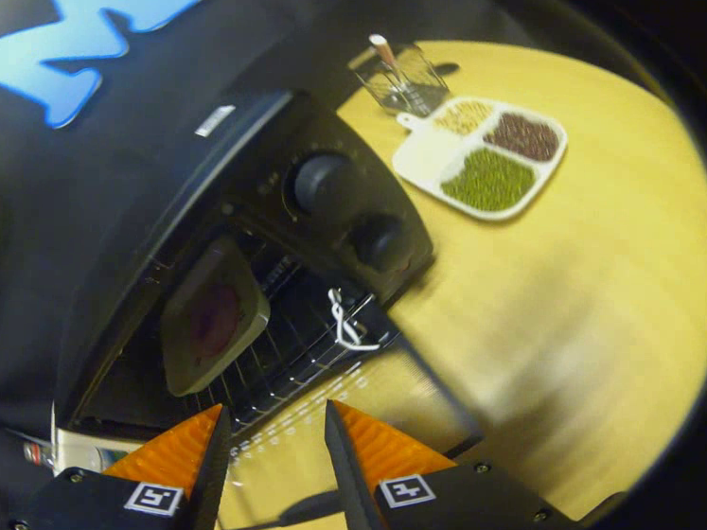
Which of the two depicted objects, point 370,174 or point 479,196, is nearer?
point 370,174

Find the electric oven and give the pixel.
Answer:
(266, 249)

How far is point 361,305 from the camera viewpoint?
21.9cm

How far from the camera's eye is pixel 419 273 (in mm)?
269

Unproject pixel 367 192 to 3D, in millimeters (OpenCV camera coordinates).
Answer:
(10, -46, 167)

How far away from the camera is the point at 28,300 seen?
0.289 metres

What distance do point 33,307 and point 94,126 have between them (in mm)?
380

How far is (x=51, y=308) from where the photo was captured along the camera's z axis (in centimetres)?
33.1

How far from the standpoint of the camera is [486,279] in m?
0.233

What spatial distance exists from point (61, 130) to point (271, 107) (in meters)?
0.386

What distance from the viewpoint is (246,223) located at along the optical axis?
0.135 metres

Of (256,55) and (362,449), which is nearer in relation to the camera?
(362,449)

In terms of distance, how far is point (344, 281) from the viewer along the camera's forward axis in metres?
0.205

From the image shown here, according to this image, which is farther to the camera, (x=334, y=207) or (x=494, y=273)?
(x=494, y=273)

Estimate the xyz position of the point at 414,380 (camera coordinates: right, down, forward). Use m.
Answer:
(0.045, 0.085, 0.187)

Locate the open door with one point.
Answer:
(323, 410)

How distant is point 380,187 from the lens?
6.75 inches

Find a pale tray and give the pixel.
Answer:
(214, 315)

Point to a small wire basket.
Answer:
(403, 79)

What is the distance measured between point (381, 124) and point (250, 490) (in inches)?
21.19
